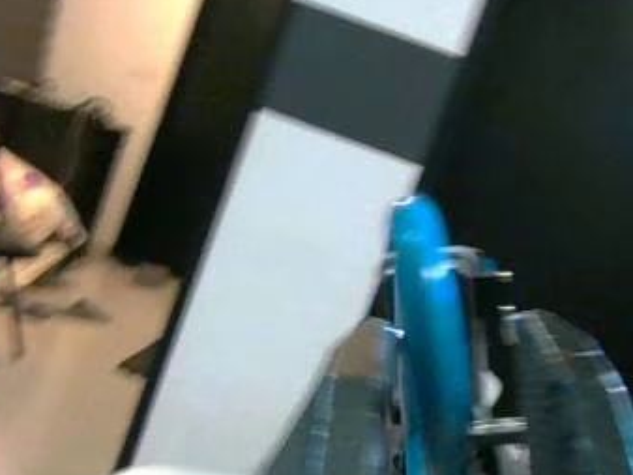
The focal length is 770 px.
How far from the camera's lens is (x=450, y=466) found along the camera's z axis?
0.371 ft

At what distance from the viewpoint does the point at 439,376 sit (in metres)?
0.110

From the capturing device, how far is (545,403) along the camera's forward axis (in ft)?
0.277

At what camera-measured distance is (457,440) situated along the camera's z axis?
0.112 meters

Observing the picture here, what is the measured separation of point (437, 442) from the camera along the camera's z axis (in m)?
0.112

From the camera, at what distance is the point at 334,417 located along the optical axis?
0.268 feet
